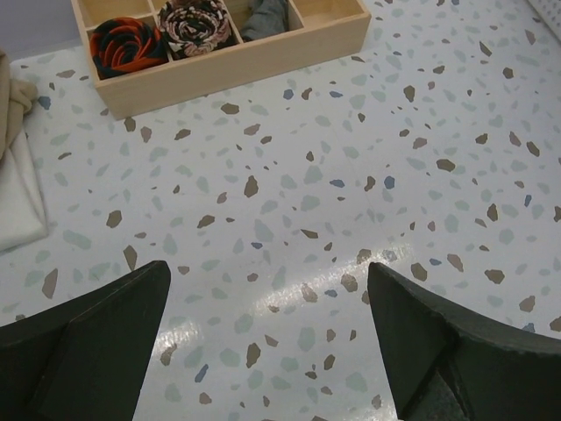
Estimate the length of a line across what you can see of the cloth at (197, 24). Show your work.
True size ≈ 6.8 cm
Opposite edges: (162, 33), (227, 17)
Size in the image = √((227 - 162)² + (33 - 17)²) = 67 px
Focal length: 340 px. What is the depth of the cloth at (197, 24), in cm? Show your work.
Distance = focal length × true size / size in the image = 340 × 6.8 / 67 = 34.5 cm
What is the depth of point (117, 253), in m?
0.326
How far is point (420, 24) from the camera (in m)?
0.458
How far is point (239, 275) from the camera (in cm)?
32.4
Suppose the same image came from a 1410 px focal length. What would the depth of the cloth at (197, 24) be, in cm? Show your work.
Distance = focal length × true size / size in the image = 1410 × 6.8 / 67 = 143.1 cm
